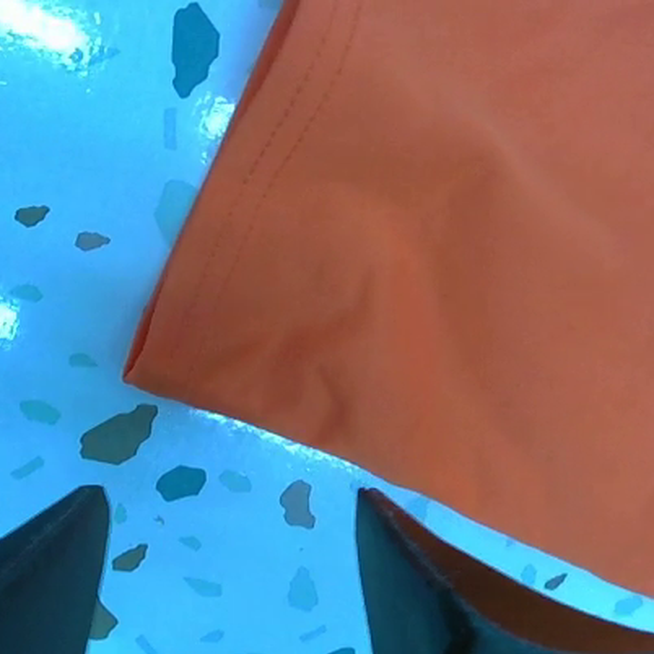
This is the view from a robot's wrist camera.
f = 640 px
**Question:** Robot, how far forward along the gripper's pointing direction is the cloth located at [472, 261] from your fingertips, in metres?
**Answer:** Roughly 0.082 m

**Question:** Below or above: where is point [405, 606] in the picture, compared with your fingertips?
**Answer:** Below

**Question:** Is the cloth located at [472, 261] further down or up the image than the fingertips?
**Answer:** Up

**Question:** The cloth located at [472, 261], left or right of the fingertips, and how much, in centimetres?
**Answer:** Right: 7.4 cm

